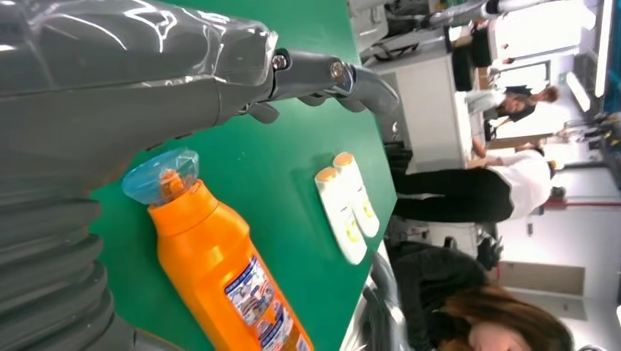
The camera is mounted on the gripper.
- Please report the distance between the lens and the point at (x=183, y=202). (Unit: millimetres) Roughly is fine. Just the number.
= 264
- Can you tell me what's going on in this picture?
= A grey robot hand reaches over a green table holding an orange bottle and two white containers, with several people in a busy room beyond.
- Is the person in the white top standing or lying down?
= Standing
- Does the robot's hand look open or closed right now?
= The hand looks open, with its fingers extended.
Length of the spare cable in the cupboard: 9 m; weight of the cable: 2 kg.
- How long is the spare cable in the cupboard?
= The spare cable is 9 m long.
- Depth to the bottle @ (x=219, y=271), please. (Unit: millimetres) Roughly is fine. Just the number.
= 278
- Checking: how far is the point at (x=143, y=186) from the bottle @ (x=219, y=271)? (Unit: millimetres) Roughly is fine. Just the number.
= 97
